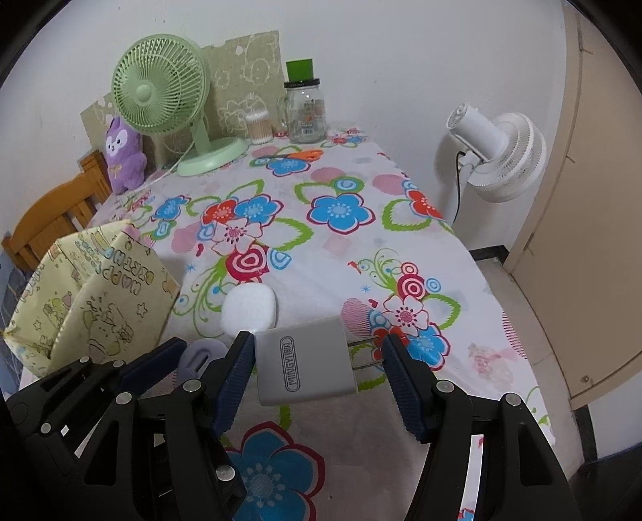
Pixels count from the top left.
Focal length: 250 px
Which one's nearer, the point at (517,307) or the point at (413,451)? the point at (413,451)
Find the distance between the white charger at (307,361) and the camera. approximately 10.6 cm
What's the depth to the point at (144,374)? approximately 10.2 cm
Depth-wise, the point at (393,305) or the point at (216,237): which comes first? the point at (393,305)
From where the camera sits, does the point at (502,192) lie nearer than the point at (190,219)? nope
